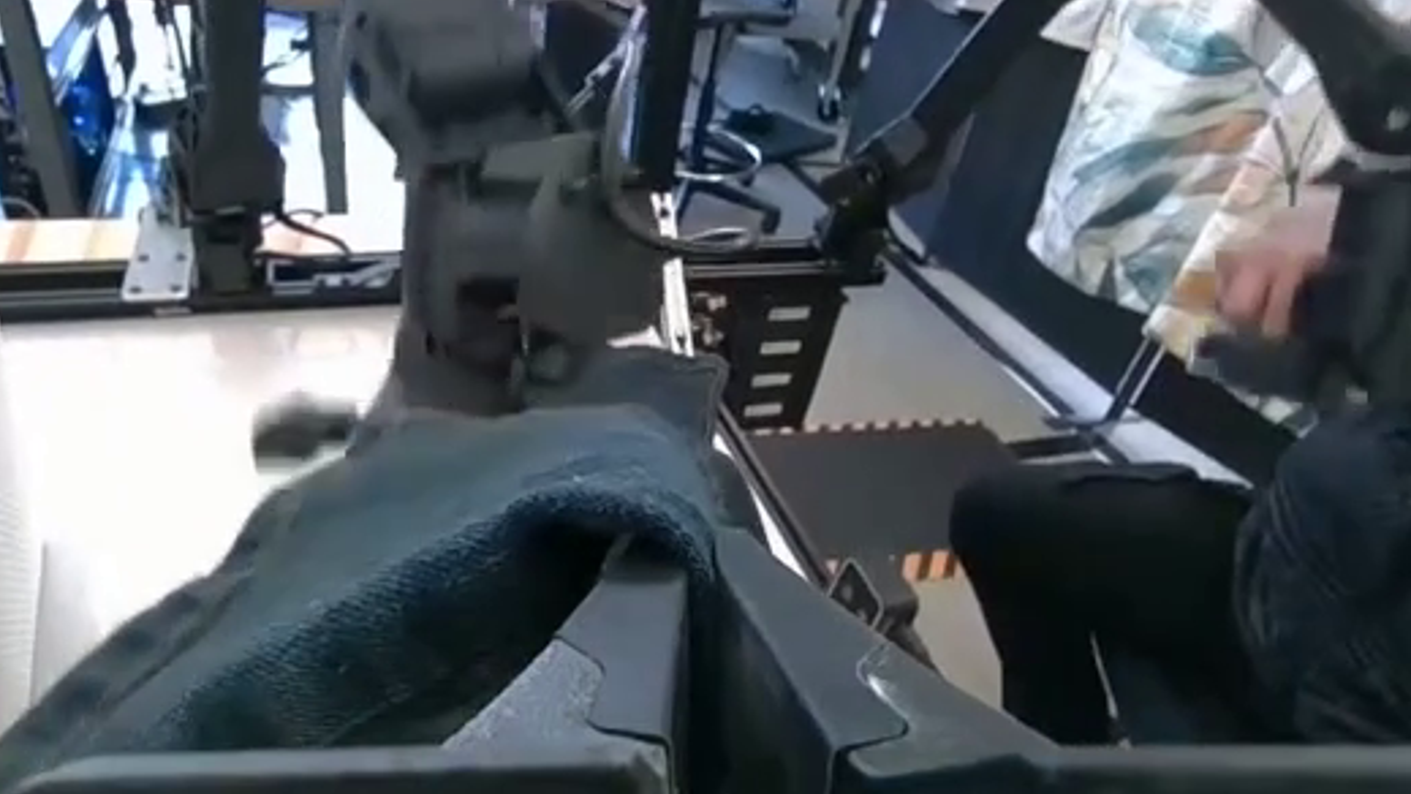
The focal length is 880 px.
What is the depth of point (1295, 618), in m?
0.760
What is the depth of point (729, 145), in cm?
308.3
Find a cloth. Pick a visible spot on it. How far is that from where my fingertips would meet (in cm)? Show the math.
Where the fingertips would meet: at (695, 576), depth: about 11.0 cm
Cloth: at (1170, 110), depth: about 190.4 cm
Ahead = object depth - fingertip depth = 190.4 - 11.0 = 179.4 cm
Right of the fingertips: about 120.6 cm
Down from the fingertips: about -70.2 cm
Straight-line distance = sqrt(ahead^2 + right^2 + down^2) = sqrt(179.4^2 + 120.6^2 + (-70.2)^2) = 227.3 cm
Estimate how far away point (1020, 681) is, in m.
1.047
